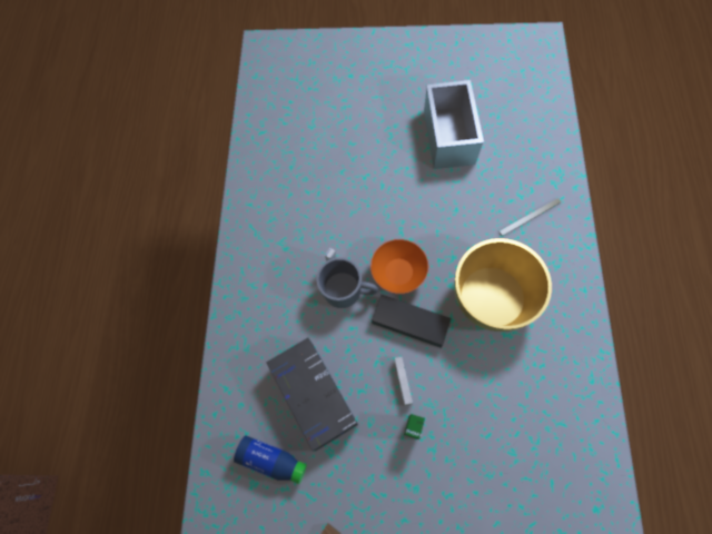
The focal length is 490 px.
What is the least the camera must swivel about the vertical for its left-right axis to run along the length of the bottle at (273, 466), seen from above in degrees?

20 deg

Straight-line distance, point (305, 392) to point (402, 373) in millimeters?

156 mm

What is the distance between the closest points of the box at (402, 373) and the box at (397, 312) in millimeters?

39 mm

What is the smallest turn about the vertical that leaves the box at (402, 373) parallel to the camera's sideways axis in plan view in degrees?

79 deg

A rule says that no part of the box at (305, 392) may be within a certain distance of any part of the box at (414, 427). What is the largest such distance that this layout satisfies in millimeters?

73 mm

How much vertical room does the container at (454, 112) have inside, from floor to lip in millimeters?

68 mm

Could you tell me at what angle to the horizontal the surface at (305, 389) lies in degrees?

0 deg

